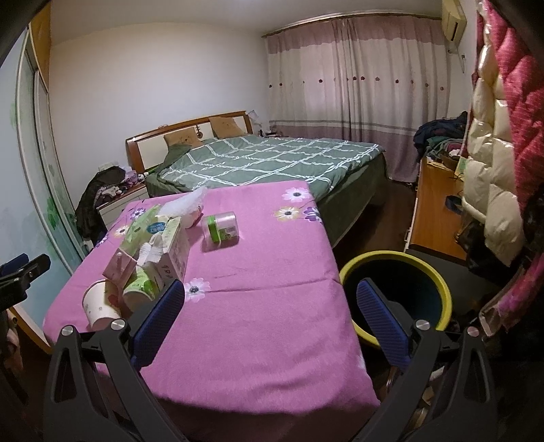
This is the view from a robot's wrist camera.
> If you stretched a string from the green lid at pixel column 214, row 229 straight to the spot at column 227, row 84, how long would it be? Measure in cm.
313.1 cm
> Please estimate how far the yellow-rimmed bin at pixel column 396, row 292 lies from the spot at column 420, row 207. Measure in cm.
60.7 cm
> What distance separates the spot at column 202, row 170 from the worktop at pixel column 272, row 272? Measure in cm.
152.0 cm
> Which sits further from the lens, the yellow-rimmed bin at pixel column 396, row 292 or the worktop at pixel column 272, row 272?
The yellow-rimmed bin
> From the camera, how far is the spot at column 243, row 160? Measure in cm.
178.3 cm
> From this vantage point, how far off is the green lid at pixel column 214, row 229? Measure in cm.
39.9 cm
